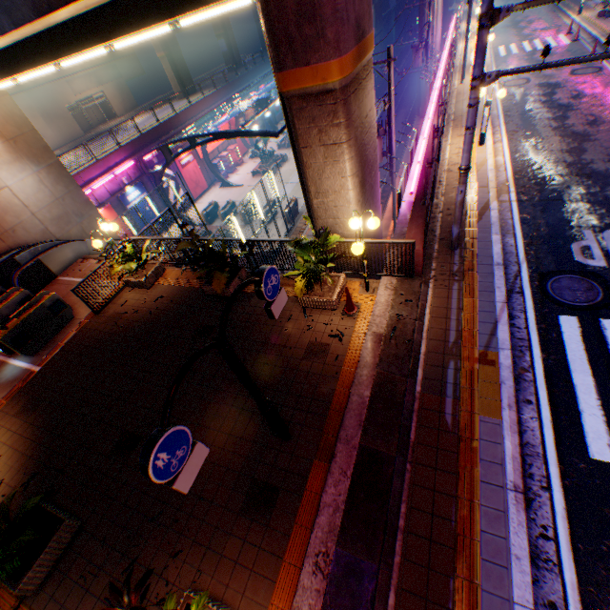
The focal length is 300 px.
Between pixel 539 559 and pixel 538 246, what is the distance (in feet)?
24.5

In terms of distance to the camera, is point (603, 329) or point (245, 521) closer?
point (245, 521)

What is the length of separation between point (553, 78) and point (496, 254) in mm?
16474

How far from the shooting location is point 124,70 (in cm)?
4400

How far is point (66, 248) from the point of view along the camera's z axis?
43.5ft

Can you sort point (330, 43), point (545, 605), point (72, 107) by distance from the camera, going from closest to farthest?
point (545, 605)
point (330, 43)
point (72, 107)

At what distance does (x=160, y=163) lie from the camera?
89.0 feet

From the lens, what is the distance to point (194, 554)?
504 centimetres

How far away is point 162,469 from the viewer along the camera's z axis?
3086 mm

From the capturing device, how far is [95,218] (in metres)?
18.5

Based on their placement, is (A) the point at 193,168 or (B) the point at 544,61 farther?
(A) the point at 193,168

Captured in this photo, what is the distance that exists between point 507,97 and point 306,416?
66.5 ft

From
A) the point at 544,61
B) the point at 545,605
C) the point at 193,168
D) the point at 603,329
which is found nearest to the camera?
the point at 545,605

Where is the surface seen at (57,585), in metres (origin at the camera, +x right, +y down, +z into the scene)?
(-4.20, 4.77, 5.18)

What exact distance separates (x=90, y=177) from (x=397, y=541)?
27299mm

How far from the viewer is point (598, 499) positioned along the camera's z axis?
15.3 feet

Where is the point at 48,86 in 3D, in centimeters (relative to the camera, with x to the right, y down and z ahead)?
(-3032, -2582, 3600)

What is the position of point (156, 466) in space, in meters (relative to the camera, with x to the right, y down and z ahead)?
(-1.46, 1.60, 3.01)

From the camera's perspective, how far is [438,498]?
4965 millimetres

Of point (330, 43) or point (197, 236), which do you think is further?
point (197, 236)

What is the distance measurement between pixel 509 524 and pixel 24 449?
10.1 m

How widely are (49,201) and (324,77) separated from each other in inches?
683

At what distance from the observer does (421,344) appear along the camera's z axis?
7.00 metres
